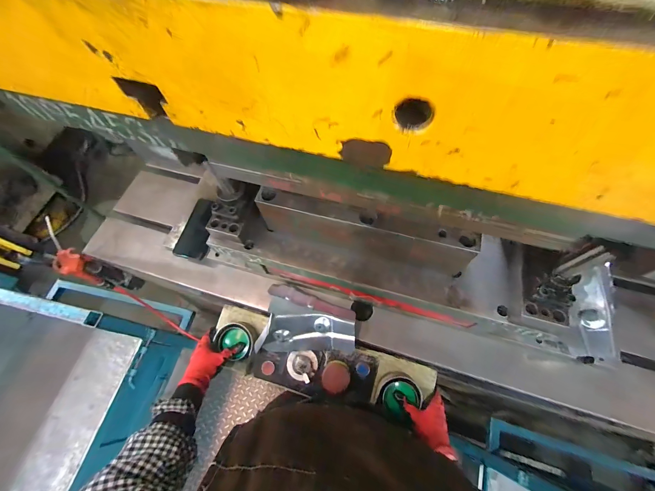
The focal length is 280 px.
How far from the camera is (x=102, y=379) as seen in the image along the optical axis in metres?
1.02

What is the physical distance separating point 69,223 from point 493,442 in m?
2.93

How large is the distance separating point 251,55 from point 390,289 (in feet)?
1.51

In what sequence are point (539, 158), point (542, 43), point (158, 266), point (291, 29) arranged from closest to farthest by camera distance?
point (542, 43), point (291, 29), point (539, 158), point (158, 266)

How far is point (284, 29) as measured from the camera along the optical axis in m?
0.15

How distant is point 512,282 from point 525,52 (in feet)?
1.56

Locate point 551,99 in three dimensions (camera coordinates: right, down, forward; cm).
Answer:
(11.0, -7.2, 13.7)

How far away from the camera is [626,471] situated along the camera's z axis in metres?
1.15

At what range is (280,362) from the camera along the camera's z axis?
0.62 meters

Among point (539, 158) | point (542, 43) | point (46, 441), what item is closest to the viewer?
point (542, 43)

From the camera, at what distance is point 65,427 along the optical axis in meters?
0.94

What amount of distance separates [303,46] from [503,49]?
0.321 ft

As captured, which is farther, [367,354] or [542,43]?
[367,354]

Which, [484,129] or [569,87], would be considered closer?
[569,87]

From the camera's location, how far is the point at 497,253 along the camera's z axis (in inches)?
20.35

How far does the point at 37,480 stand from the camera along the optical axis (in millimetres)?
866

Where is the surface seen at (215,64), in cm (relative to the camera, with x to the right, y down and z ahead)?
(-7.2, -11.6, 17.9)

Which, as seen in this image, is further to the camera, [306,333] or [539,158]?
[306,333]

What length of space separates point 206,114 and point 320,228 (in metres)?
0.35

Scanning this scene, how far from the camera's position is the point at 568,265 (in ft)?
1.32

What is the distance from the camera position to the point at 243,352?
2.018 ft

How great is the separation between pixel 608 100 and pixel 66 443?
58.05 inches

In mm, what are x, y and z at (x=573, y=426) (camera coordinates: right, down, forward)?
(1148, 845, 1301)
